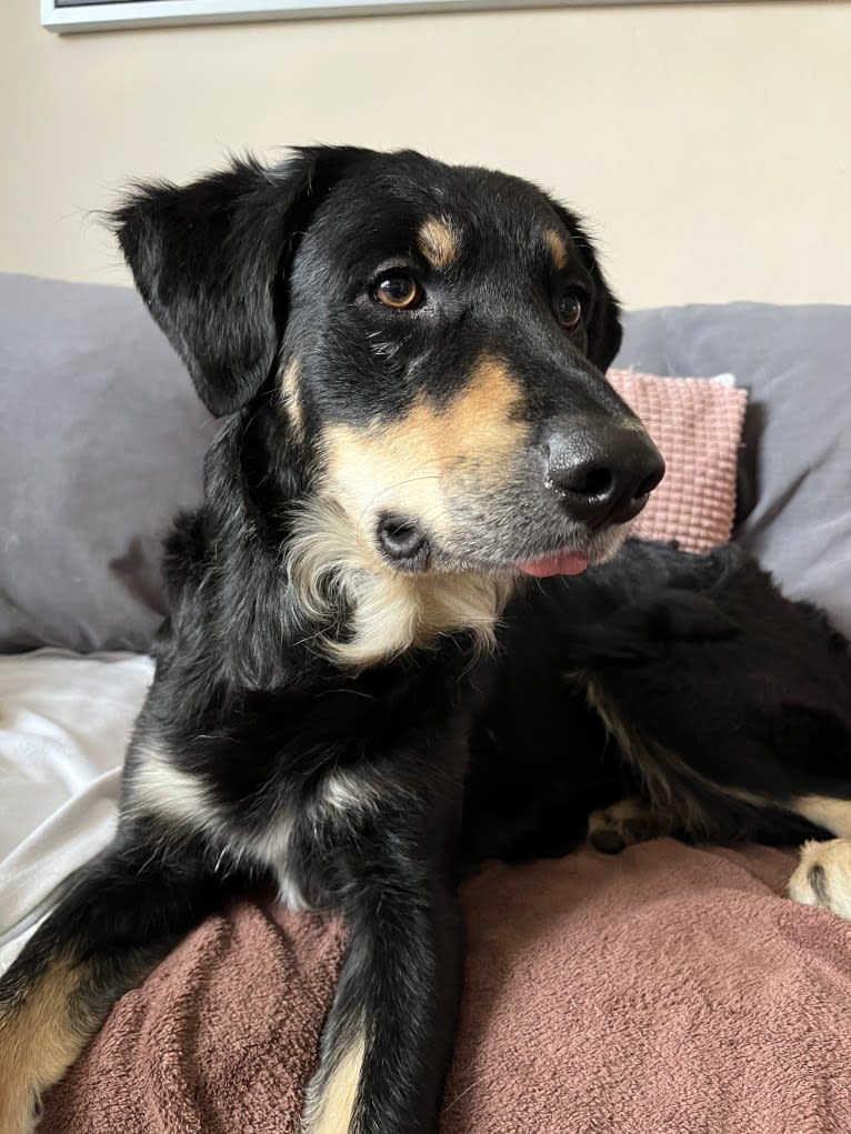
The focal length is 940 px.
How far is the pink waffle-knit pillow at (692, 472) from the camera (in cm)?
69.3
